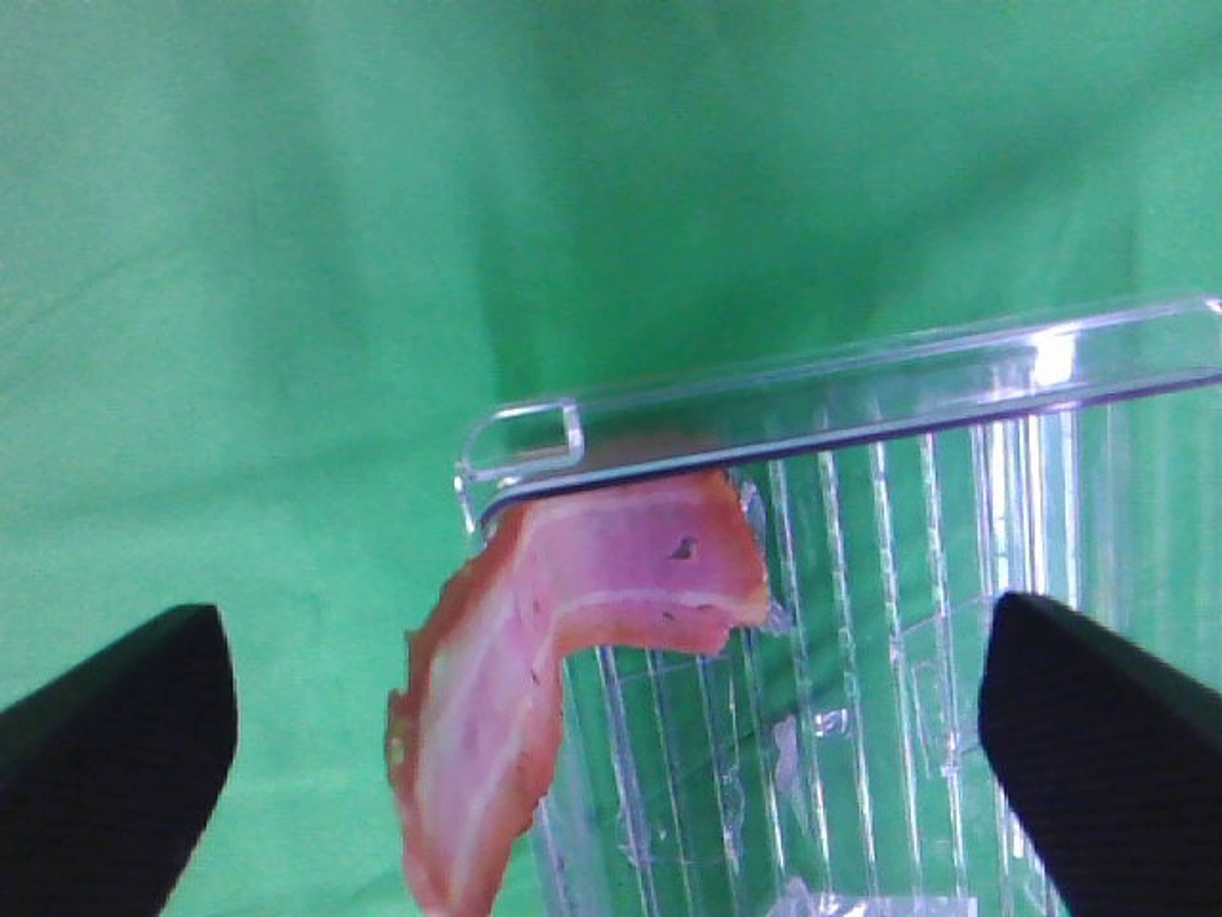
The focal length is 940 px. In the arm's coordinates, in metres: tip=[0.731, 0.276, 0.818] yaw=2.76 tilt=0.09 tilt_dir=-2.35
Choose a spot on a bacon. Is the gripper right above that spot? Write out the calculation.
Bacon: at (652, 564)
Going straight down, the gripper lands at: (589, 478)
Gap right in the image ~ 0.015 m
Gap up in the image ~ -0.024 m
Image right, in the arm's axes = (cos(yaw), sin(yaw)) = (cos(2.76), sin(2.76)) = (-0.928, 0.372)
Image up, in the arm's axes = (-sin(yaw), cos(yaw)) = (-0.372, -0.928)
Move = gap right * image right + gap up * image up = 0.015 * (-0.928, 0.372) + (-0.024) * (-0.372, -0.928) = (-0.005, 0.028) m
Goal = tip + move = (0.731, 0.276) + (-0.005, 0.028) = (0.726, 0.304) m
Distance to move = sqrt((-0.005)**2 + 0.028**2) = 0.028 m
Lined up (within 0.02 m)? 0.028 >= 0.02, so no
